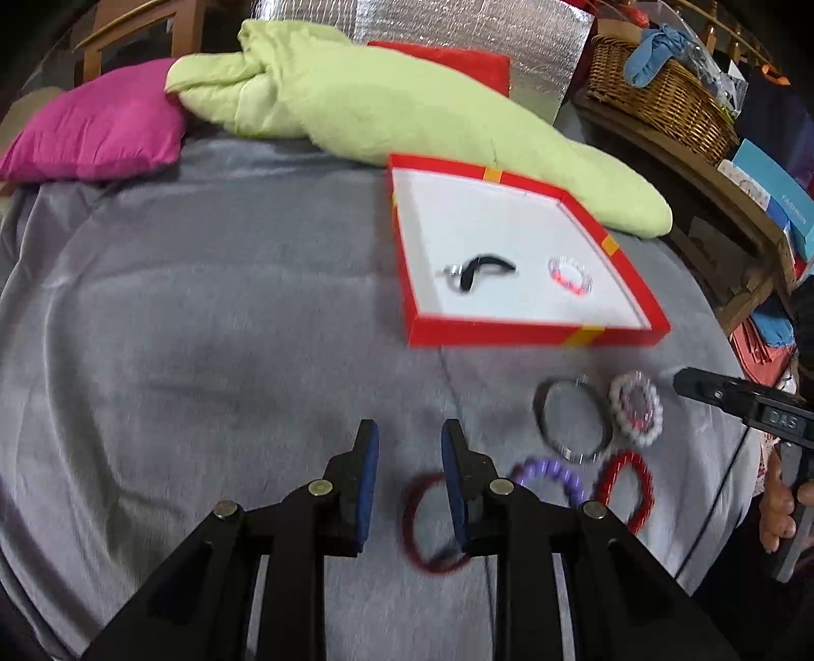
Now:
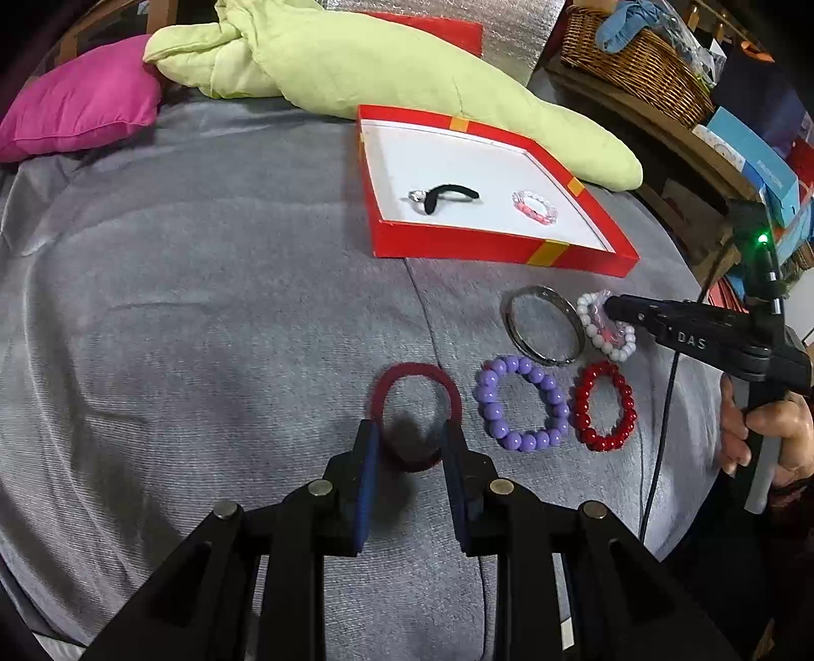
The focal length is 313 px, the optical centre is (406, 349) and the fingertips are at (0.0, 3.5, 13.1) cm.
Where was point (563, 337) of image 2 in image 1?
[592, 429]
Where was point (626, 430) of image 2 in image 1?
[642, 518]
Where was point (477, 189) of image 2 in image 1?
[514, 260]
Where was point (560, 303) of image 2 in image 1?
[592, 391]
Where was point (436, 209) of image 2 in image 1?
[472, 285]
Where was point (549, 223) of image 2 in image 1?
[584, 295]
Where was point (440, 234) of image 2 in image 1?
[478, 328]
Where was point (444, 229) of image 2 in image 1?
[483, 323]
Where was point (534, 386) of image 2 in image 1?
[560, 488]
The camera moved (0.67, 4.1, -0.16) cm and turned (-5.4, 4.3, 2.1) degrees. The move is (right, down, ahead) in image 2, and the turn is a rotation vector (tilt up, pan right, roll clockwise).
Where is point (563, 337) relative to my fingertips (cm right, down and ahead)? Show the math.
In image 1: (592, 429)
Lens distortion: too large to triangulate
Estimated depth ≈ 19.7 cm
Right of the camera ≈ 10.9 cm
Down from the camera ≈ -0.8 cm
From the fingertips = (right, down, depth) - fingertips = (10.9, -0.8, 19.7) - (0.0, 3.5, 13.1) = (10.9, -4.3, 6.6) cm
Would closing now pinch that exact spot? no
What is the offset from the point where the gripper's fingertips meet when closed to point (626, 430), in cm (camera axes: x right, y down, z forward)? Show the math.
In image 1: (642, 518)
Lens distortion: too large to triangulate
Estimated depth ≈ 16.3 cm
Right of the camera ≈ 14.4 cm
Down from the camera ≈ 5.4 cm
From the fingertips = (right, down, depth) - fingertips = (14.4, 5.4, 16.3) - (0.0, 3.5, 13.1) = (14.4, 1.9, 3.2) cm
Would closing now pinch that exact spot? no
